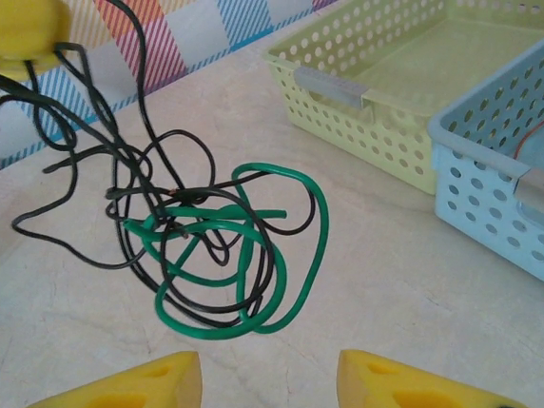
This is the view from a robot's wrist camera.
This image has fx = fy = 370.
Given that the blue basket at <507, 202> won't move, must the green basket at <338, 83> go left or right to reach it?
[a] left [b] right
b
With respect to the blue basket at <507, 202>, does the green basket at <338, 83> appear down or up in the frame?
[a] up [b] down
a
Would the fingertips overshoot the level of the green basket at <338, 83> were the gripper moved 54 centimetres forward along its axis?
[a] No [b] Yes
b
